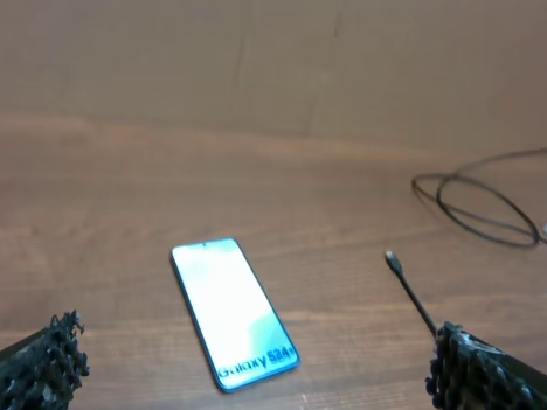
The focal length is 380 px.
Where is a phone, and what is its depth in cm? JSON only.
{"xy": [248, 345], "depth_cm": 32.6}
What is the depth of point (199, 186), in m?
0.504
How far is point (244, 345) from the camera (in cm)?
32.5
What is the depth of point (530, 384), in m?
0.063
